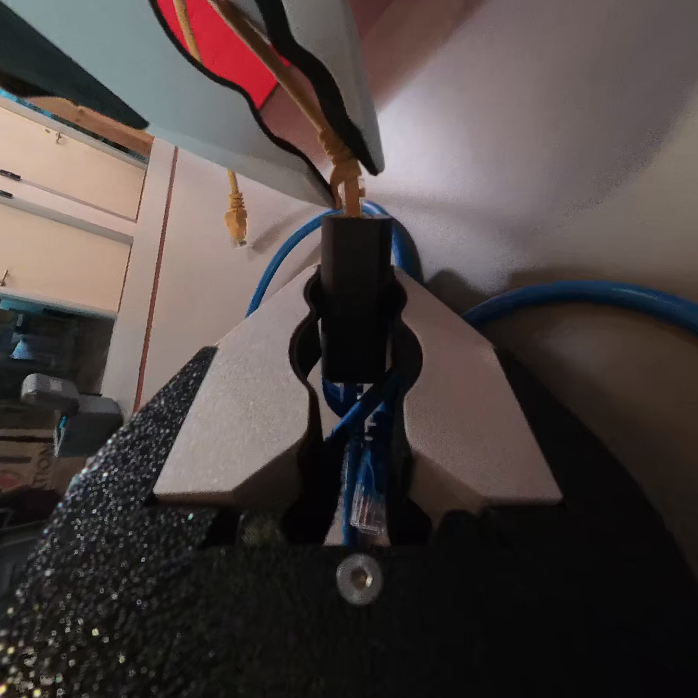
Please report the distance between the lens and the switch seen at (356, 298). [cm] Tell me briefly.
Close to 11cm.
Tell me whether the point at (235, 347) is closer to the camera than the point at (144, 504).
no
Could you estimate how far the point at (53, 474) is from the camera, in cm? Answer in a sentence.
I'd say 329cm.
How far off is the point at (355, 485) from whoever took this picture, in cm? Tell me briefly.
15cm, roughly.
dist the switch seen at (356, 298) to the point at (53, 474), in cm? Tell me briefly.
approx 409cm
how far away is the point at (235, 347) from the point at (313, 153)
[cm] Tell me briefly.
Approximately 19cm.
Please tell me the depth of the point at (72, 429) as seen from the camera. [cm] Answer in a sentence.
It's about 41cm away.
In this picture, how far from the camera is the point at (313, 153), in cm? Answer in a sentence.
That's 24cm.
